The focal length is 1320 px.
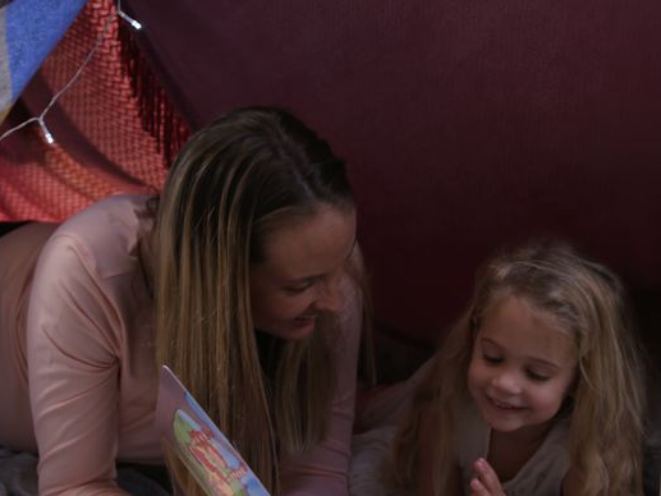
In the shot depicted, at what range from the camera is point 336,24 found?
5.05 ft

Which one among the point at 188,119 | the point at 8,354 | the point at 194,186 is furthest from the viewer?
the point at 188,119

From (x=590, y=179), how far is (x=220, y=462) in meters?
0.75

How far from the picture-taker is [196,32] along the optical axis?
1.60 meters

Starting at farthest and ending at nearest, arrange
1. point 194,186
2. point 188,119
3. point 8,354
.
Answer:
point 188,119
point 8,354
point 194,186

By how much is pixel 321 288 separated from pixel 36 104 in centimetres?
73

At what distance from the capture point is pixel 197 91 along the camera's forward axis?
1.67 metres

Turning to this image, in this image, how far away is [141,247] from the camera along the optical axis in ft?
4.13

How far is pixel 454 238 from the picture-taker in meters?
1.69

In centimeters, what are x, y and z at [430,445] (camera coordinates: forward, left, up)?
(133, -10, -20)

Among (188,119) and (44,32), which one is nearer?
(44,32)

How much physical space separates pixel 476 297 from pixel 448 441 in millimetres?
147

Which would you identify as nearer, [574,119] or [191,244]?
[191,244]

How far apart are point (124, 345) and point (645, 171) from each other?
672 mm

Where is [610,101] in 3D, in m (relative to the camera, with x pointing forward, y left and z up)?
(1.51, -0.32, 0.17)

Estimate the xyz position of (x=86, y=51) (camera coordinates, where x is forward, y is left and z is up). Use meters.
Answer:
(1.63, 0.30, 0.24)

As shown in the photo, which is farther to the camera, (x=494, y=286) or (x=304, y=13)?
(x=304, y=13)

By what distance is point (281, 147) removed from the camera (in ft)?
3.74

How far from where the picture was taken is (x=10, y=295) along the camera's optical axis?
1.42 m

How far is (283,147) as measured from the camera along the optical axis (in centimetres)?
114

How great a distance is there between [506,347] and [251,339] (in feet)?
0.81

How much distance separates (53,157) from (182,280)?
0.74 m

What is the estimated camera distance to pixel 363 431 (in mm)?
1525
